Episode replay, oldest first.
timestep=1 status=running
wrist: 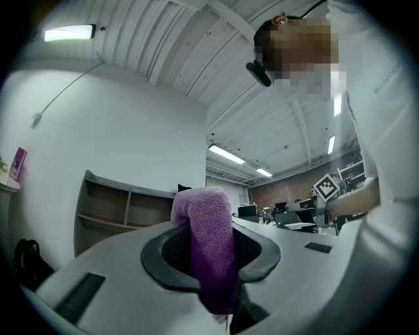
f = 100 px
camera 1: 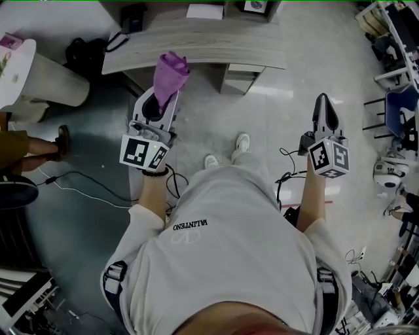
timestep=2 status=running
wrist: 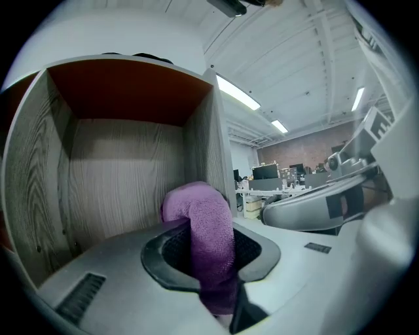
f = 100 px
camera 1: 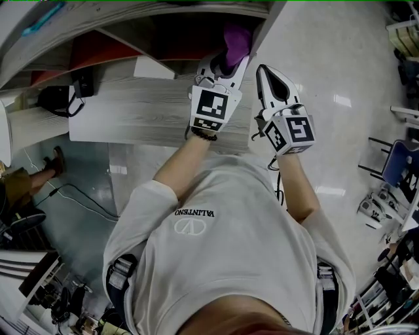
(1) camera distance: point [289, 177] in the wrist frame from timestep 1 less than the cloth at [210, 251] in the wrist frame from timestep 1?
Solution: No.
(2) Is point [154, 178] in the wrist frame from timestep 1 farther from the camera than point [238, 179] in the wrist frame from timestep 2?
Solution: No.
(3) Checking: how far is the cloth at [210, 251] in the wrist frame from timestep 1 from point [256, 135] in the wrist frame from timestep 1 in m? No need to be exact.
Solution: 2.8 m.
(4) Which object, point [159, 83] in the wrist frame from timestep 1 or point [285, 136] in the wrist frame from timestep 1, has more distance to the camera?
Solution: Point [285, 136] in the wrist frame from timestep 1.
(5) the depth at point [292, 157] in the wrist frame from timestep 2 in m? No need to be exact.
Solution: 3.6 m.
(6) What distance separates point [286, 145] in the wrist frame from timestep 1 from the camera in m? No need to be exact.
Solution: 2.6 m.
